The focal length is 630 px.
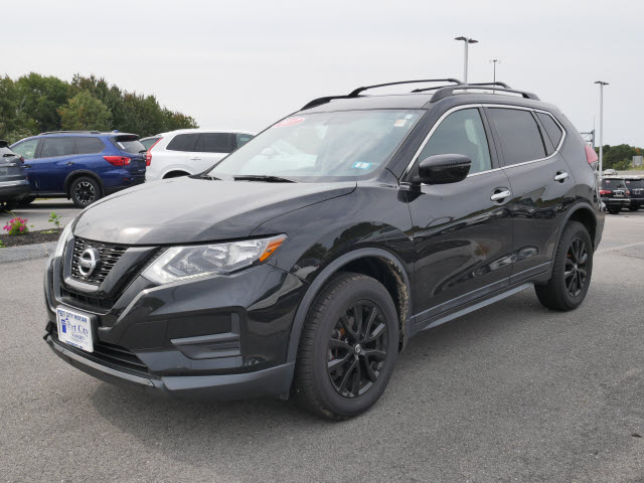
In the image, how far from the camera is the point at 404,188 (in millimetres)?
3549

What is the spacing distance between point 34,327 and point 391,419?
315 centimetres

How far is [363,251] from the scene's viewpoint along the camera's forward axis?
10.6ft

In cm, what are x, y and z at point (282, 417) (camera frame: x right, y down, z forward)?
(-21, 92, 329)

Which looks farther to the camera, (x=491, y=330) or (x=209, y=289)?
(x=491, y=330)

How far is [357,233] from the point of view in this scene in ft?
10.5

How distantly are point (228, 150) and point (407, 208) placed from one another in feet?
34.8

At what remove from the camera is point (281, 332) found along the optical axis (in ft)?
9.34

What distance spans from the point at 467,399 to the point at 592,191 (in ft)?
9.07

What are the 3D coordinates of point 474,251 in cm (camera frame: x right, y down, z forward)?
(97, 6, 397)

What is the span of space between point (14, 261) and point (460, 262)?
6243mm

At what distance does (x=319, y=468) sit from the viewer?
9.09ft

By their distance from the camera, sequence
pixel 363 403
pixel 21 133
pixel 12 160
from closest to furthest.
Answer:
1. pixel 363 403
2. pixel 12 160
3. pixel 21 133

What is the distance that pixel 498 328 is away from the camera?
4941mm

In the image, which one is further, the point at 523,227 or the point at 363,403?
the point at 523,227

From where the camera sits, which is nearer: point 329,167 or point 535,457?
point 535,457

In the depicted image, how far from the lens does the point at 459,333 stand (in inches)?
189

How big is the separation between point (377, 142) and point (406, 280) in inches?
35.1

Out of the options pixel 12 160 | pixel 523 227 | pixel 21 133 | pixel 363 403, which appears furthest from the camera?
pixel 21 133

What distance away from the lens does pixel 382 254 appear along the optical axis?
3324 mm

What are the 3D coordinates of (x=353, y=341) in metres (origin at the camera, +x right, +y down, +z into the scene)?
(0.16, 0.51, 3.20)

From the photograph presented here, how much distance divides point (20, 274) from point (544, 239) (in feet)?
18.5

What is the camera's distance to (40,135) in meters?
14.8
